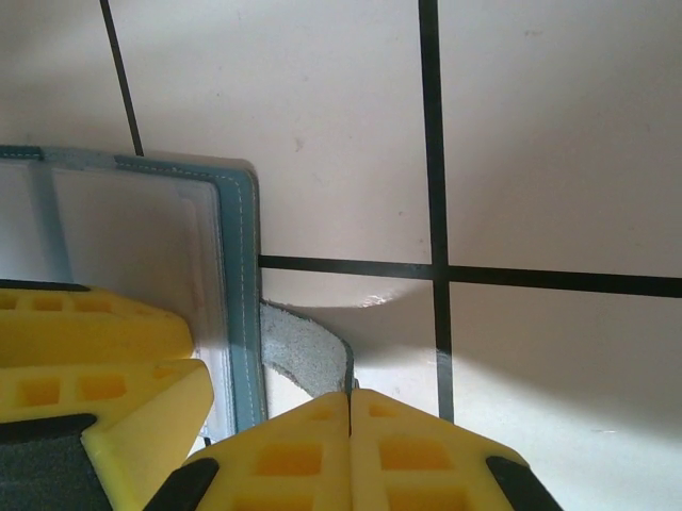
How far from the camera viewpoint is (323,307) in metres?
0.120

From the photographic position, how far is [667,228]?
0.075 meters

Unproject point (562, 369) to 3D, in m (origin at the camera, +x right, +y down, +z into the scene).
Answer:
(0.049, 0.024, 0.092)

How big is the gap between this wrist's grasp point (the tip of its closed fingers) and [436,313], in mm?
32

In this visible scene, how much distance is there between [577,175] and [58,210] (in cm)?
17.1

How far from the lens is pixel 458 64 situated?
0.275 feet

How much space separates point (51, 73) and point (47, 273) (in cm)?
7.8

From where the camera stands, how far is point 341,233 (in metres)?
0.109

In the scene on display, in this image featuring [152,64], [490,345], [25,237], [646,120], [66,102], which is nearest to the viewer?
[646,120]

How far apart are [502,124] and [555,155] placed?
0.012 metres

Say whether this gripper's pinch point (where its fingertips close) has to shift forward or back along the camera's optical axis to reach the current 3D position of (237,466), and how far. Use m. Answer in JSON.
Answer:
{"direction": "back", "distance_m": 0.031}

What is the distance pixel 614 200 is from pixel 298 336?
0.086m

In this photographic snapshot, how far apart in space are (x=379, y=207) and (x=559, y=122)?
4.2cm

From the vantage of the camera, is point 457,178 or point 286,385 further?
point 286,385

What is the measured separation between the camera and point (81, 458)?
0.269 ft

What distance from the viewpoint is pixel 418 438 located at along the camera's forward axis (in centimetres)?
6.9

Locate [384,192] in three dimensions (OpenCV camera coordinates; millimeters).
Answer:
(10, -16, 100)

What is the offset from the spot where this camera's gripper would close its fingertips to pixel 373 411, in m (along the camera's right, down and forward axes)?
(0.004, -0.006, -0.013)

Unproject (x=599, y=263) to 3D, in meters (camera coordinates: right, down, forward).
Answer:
(0.051, 0.001, 0.082)

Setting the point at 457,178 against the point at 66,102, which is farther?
the point at 66,102

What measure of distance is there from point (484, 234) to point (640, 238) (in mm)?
28

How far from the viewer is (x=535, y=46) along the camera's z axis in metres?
0.077

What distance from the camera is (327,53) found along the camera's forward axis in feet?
0.317

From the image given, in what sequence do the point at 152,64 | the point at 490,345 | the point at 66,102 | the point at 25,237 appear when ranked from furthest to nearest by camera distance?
the point at 25,237 > the point at 66,102 > the point at 152,64 > the point at 490,345

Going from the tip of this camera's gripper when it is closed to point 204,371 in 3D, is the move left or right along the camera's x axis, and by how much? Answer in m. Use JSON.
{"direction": "left", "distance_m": 0.040}

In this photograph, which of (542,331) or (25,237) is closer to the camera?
(542,331)

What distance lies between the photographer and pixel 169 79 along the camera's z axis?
122mm
